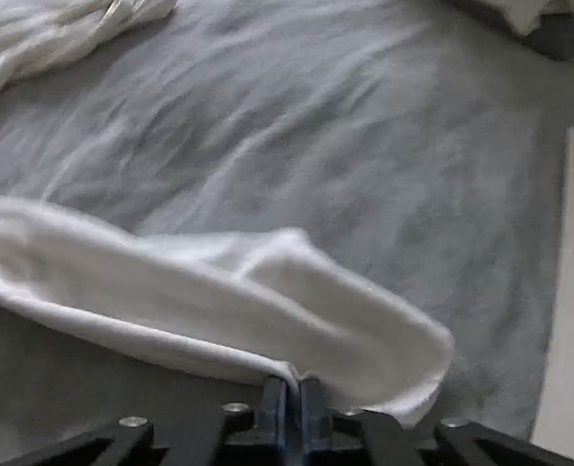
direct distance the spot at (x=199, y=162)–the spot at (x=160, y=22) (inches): 5.9
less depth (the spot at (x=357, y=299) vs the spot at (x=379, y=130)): spot at (x=357, y=299)
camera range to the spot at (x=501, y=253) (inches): 7.0
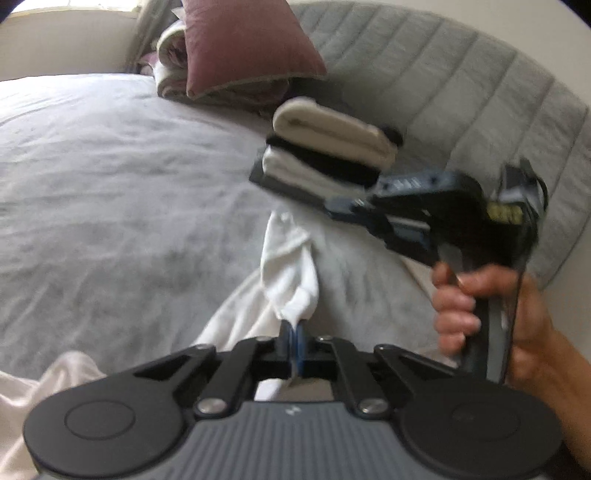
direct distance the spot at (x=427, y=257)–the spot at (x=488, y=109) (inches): 24.8
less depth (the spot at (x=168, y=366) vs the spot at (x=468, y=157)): spot at (x=168, y=366)
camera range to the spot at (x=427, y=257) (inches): 9.4
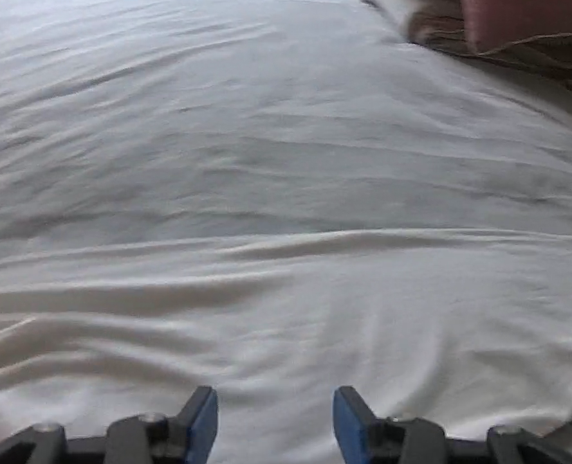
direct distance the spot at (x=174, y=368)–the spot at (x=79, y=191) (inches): 6.2
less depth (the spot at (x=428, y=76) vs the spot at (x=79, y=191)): spot at (x=79, y=191)
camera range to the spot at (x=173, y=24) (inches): 29.0
